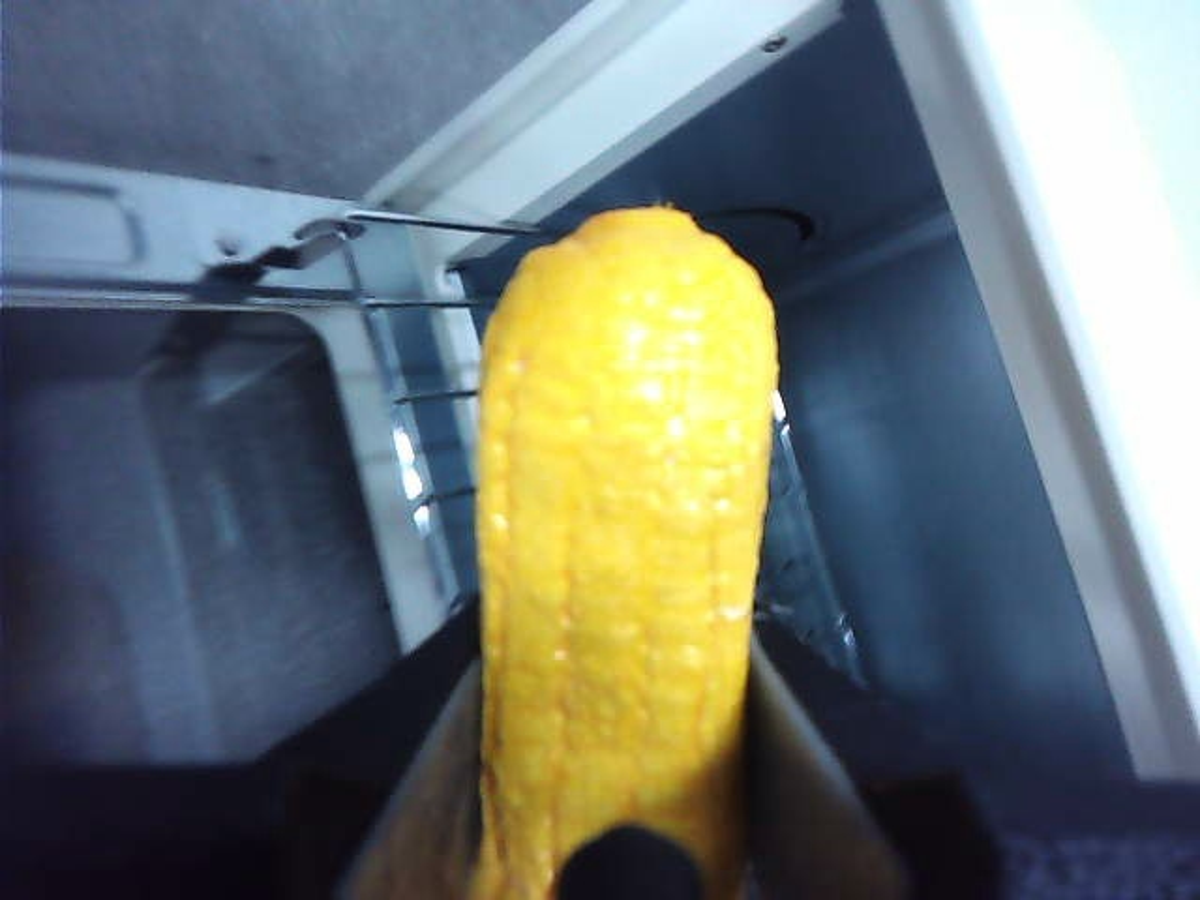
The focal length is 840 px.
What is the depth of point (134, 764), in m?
0.080
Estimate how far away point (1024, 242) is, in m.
0.159
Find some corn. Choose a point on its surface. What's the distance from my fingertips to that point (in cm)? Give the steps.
Where the fingertips would meet: pixel (621, 650), depth ≈ 12.3 cm
Corn: pixel (630, 366), depth ≈ 9.2 cm
Ahead = object depth - fingertip depth = 9.2 - 12.3 = -3.1 cm
Right of the fingertips ≈ 0.1 cm
Down from the fingertips ≈ -3.8 cm
Total distance = √(ahead² + right² + down²) = √((-3.1)² + 0.1² + (-3.8)²) = 4.9 cm
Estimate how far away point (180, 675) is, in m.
0.207
